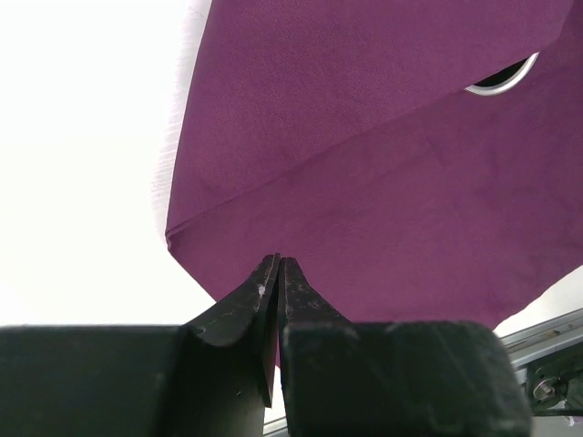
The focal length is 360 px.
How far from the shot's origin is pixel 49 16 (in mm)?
168

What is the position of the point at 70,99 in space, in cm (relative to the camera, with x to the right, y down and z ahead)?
(-11.6, -6.4, 18.2)

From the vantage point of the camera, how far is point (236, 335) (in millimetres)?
68

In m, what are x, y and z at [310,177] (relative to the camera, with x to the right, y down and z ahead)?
(0.010, -0.030, 0.231)

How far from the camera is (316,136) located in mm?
174

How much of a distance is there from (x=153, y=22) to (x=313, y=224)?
5.88 inches

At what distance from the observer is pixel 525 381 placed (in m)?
0.387

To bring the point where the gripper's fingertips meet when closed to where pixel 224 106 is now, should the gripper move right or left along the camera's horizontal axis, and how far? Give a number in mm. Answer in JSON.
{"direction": "left", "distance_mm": 26}

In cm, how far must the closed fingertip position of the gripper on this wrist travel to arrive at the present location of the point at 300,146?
6.0

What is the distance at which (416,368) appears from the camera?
3.2 centimetres

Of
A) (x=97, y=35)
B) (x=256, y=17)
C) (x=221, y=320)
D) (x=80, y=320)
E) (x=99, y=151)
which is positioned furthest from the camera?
(x=80, y=320)

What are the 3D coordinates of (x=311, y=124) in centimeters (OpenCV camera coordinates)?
(0.8, -4.8, 17.2)

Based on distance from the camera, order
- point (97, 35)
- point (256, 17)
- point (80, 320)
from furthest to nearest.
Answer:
point (80, 320) > point (97, 35) > point (256, 17)

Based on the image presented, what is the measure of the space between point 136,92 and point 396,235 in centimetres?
19.6

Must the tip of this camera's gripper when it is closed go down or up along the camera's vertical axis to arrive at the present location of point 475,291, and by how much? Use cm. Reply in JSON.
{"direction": "down", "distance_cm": 4.3}

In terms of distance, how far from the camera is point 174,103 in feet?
0.642

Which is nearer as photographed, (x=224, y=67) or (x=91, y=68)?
(x=224, y=67)

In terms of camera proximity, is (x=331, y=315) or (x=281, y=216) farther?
(x=281, y=216)

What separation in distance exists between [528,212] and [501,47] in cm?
16.0

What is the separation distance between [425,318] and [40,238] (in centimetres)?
28.9

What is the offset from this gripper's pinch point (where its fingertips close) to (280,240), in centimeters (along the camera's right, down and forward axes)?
(-0.4, -0.4, 9.5)

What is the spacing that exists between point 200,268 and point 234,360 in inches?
7.81

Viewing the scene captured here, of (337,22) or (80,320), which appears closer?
(337,22)

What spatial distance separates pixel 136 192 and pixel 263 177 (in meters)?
0.085

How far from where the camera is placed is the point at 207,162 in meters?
0.170

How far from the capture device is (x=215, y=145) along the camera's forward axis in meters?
0.168

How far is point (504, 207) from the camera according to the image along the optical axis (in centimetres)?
28.1
